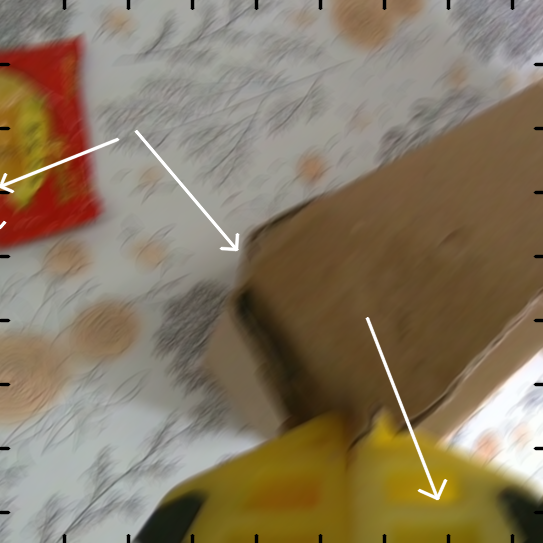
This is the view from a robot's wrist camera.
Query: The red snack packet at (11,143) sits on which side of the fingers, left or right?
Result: Left.
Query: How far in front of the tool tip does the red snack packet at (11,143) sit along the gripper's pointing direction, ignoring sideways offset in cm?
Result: 15.0 centimetres.
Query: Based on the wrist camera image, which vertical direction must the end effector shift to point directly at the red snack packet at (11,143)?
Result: Up.
